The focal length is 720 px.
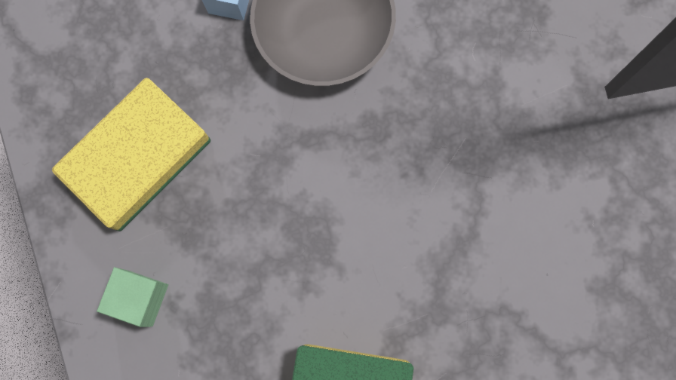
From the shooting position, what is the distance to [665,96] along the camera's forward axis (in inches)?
19.98

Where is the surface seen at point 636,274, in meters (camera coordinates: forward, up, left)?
(0.485, -0.057, -0.202)

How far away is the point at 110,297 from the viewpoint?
0.463 meters

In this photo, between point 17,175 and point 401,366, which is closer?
point 401,366

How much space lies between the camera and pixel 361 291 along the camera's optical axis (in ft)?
1.604

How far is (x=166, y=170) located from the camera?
48.6cm

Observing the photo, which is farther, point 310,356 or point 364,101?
point 364,101

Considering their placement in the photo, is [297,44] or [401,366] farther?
[297,44]

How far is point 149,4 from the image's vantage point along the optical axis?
53.3 cm

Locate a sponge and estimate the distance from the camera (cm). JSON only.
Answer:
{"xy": [131, 155], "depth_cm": 48.7}

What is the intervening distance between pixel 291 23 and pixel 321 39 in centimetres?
2.5

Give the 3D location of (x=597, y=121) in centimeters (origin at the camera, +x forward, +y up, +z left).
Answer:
(50.6, 4.8, -18.3)

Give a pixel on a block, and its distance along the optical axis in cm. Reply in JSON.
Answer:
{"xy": [132, 298], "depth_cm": 46.3}

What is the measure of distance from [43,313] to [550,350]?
3.889ft

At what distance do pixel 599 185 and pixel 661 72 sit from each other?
0.119 meters

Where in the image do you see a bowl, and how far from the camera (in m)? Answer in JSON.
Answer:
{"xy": [322, 37], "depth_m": 0.520}

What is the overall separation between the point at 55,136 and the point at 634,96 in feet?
1.362

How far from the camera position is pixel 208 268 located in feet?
1.625

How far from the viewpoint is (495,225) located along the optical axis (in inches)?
19.46

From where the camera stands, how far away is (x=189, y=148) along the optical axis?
488mm
